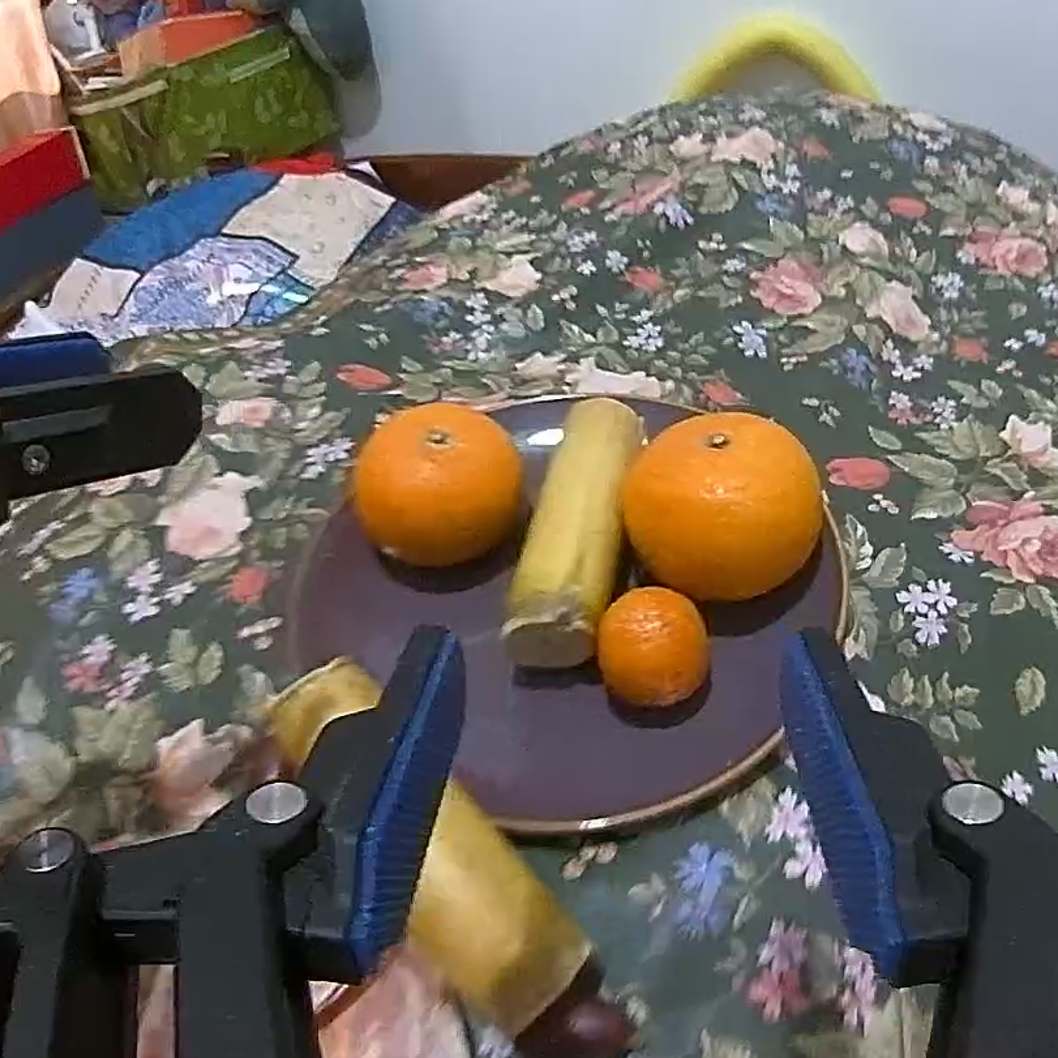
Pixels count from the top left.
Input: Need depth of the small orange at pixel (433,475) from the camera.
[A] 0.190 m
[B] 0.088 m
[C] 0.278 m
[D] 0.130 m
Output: C
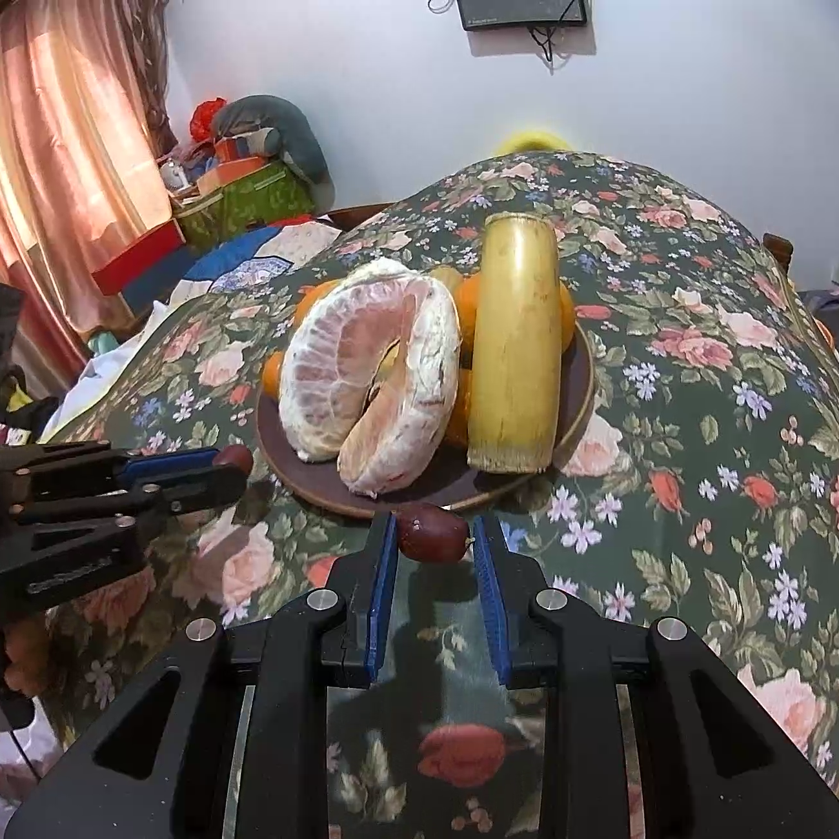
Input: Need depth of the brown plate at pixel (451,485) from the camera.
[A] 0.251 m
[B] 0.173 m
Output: B
